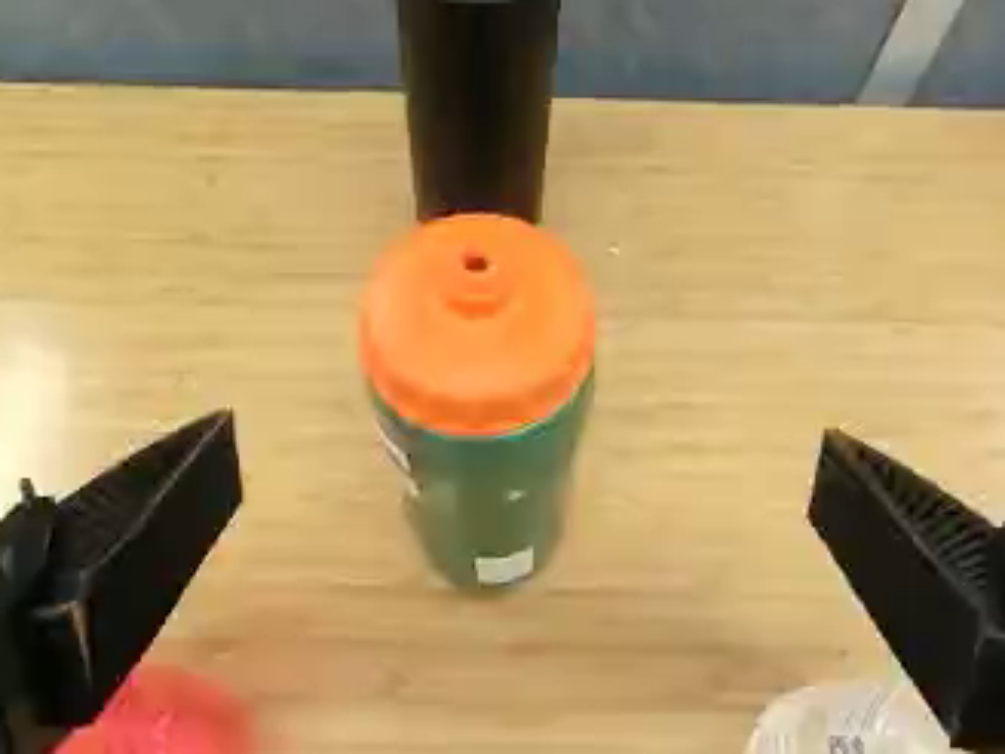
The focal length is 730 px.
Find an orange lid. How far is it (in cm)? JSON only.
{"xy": [479, 298], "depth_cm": 19.4}
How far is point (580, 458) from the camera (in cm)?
39.1
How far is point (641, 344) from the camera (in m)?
0.432
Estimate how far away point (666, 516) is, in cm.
37.3
